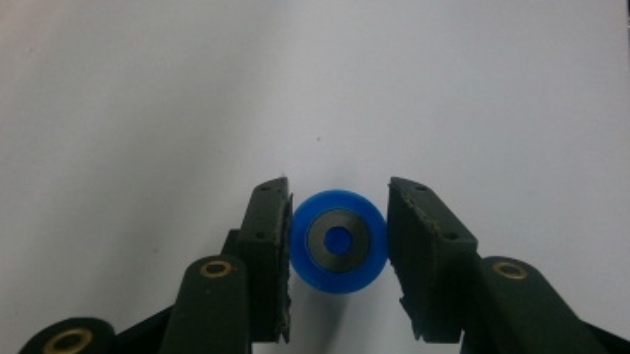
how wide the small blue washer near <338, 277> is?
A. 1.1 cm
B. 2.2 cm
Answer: B.
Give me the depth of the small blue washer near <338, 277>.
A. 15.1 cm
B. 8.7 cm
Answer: B.
